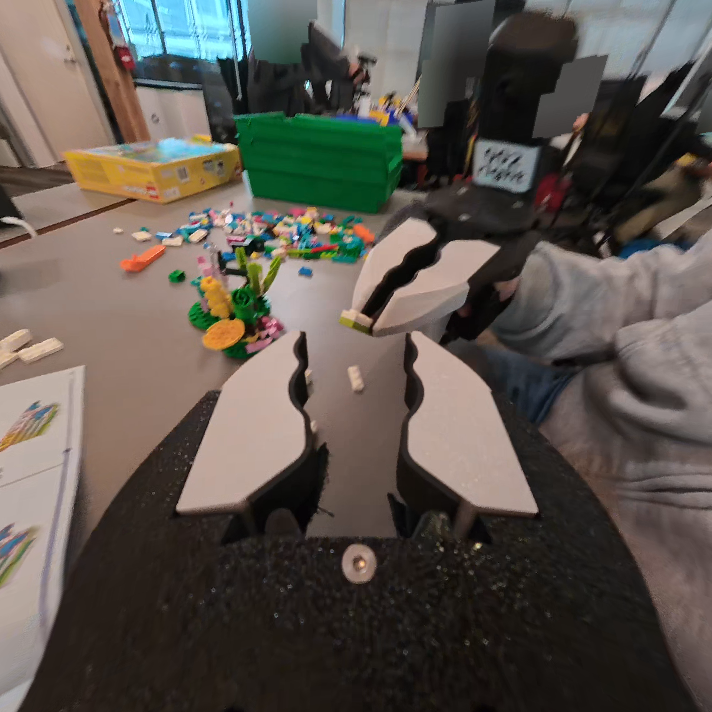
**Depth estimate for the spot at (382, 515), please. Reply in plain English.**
The spot at (382, 515) is at a depth of 6.8 inches.

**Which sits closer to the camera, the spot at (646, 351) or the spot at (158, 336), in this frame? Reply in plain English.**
In the depth comparison of the spot at (646, 351) and the spot at (158, 336), the closer one is the spot at (646, 351).

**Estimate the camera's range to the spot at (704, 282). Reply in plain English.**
Measured from the camera, the spot at (704, 282) is 9.7 inches away.

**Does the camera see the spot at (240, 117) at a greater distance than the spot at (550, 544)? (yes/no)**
yes

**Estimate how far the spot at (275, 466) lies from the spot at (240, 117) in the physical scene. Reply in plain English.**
The spot at (275, 466) lies at a distance from the spot at (240, 117) of about 26.5 inches.

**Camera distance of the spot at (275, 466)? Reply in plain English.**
Judging by eye, the spot at (275, 466) is 2.7 inches from the camera.

